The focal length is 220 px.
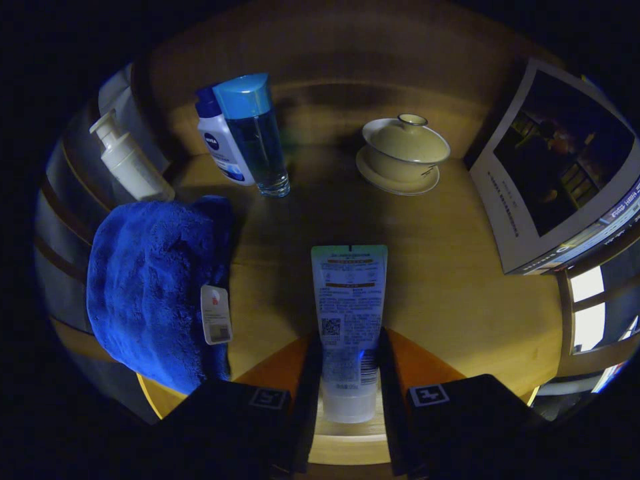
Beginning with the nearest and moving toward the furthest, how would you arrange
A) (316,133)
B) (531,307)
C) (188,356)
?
(188,356) → (531,307) → (316,133)

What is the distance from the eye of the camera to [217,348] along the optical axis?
14.7 cm

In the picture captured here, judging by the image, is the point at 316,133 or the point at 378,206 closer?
the point at 378,206

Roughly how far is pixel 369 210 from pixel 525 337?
24.2cm

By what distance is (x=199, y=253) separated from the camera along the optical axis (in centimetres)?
15.0

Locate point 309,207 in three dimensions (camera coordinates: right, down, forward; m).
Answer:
(-0.012, -0.039, 0.230)

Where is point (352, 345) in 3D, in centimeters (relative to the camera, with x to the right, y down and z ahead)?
(1.8, 7.2, 11.6)

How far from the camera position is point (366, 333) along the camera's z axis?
0.12 meters

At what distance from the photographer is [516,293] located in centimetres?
15.5

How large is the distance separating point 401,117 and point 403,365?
0.23 meters

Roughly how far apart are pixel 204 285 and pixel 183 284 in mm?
21

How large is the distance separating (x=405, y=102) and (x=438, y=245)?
191 mm

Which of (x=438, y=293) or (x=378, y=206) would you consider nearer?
(x=438, y=293)

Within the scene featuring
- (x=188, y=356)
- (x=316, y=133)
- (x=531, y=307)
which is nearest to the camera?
(x=188, y=356)

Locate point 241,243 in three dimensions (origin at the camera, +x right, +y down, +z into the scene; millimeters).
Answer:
(-82, 3, 217)

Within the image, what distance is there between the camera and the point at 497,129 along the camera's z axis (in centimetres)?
15.1

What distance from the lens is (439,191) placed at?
0.23 metres

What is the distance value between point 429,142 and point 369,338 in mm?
192

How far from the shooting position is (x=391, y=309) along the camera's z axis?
0.561 feet

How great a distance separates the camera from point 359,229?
0.21 m

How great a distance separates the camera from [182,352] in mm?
113

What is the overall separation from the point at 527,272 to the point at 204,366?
31.9 cm

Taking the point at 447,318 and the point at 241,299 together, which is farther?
the point at 241,299
